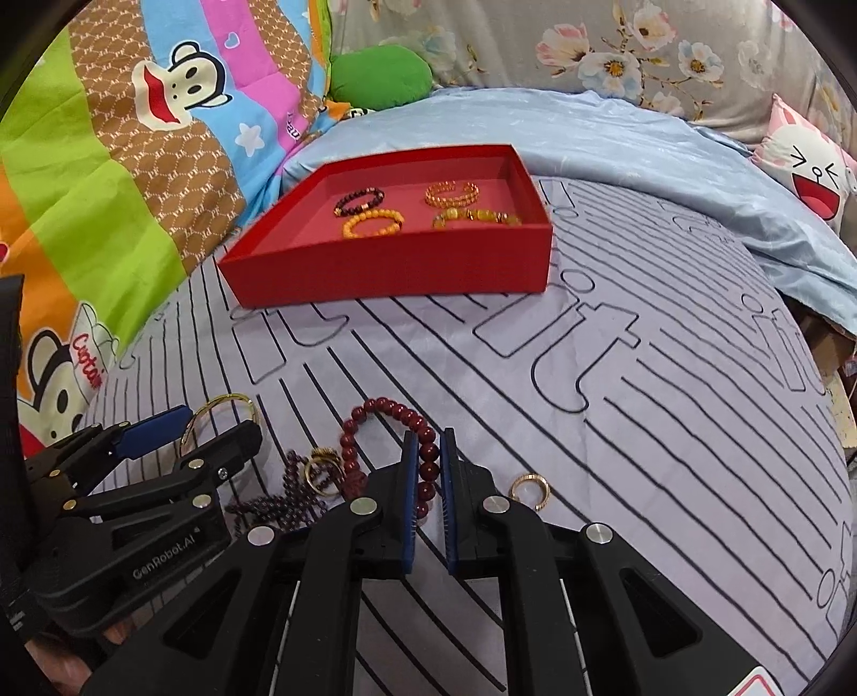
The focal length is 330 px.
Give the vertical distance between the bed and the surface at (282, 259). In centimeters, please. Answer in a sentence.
Measured up from the bed, the surface at (282, 259) is at 4.3cm.
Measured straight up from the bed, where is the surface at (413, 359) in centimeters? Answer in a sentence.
Measured up from the bed, the surface at (413, 359) is at 0.0cm.
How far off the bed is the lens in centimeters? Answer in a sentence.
The camera is 14.3cm above the bed.
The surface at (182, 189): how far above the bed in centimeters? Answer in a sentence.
Relative to the bed, the height of the surface at (182, 189) is 9.6cm.
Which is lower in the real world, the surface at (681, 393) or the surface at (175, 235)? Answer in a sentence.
Of the surface at (681, 393) and the surface at (175, 235), the surface at (681, 393) is lower.
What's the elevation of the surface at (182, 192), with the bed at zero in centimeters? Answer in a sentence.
The surface at (182, 192) is 9.2cm above the bed.
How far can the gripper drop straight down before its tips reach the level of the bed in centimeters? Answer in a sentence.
The fingertips are 2.1cm off the bed.
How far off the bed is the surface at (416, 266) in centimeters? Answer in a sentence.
Relative to the bed, the height of the surface at (416, 266) is 2.7cm.
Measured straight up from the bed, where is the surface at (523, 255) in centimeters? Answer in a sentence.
The surface at (523, 255) is 3.2cm above the bed.
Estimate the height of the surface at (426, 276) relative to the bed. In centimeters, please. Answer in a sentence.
Measured up from the bed, the surface at (426, 276) is at 1.9cm.
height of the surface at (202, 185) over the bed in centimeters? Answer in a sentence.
Relative to the bed, the height of the surface at (202, 185) is 8.5cm.
